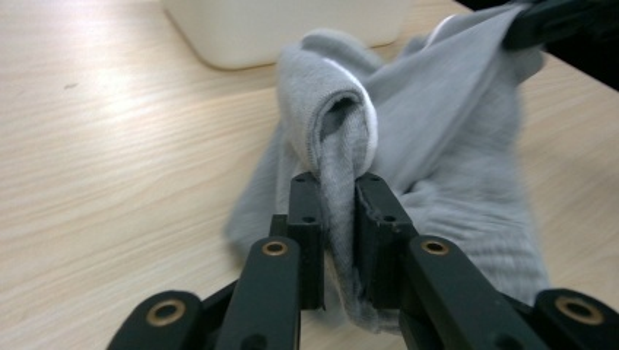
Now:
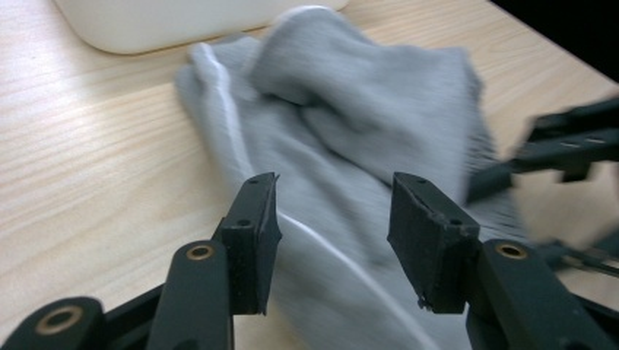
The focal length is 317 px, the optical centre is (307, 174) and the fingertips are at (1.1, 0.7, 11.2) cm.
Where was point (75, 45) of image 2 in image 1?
[193, 63]
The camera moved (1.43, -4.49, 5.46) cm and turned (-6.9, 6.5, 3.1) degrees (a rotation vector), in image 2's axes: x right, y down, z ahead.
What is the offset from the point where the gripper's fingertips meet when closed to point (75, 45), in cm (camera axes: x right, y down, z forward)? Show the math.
In image 1: (193, 63)
Lens distortion: small
With the camera's turn undone = (193, 63) rotated by (6.9, -6.5, -3.1) degrees = (135, 19)
Parallax in x = 135 - 75 = 60 px
Pixels from centre = 135 - 307 = -172 px
Depth = (focal length * move right - pixels from centre * move ahead) / parallax = (317 * 1.43 - (-172) * 5.46) / 60 = (453.31 - (-939.12)) / 60 = 1392.43 / 60 = 23.2 cm
Right of the camera ≈ -17.2 cm
Down from the camera ≈ -9.5 cm
Offset = (right, down, depth) - fingertips = (-17.2, -9.5, 23.2) - (1.1, 0.7, 11.2) = (-18.3, -10.2, 12.0) cm
Between the fingers? no
